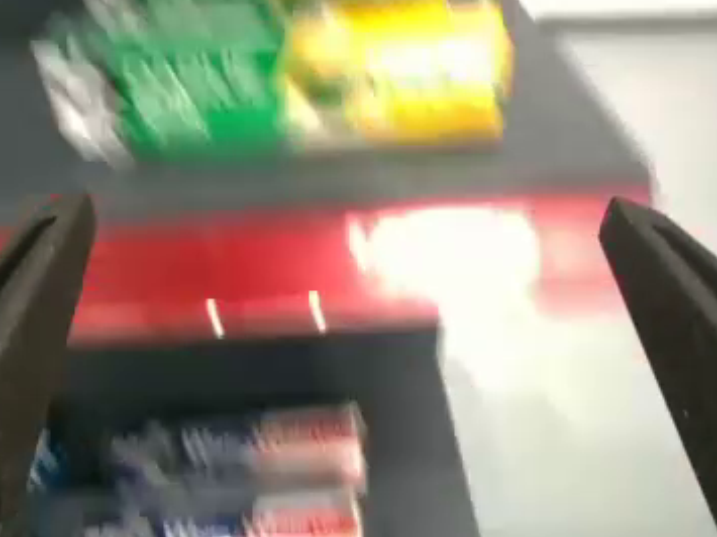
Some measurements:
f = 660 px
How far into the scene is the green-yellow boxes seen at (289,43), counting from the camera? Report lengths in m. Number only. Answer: 0.261
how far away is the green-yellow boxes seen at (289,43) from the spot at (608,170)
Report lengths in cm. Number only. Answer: 13.7
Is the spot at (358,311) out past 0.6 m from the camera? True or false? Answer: false
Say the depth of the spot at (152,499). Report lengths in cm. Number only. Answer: 58.0
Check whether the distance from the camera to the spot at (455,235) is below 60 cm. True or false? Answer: true
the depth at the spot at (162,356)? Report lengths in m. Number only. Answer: 0.700
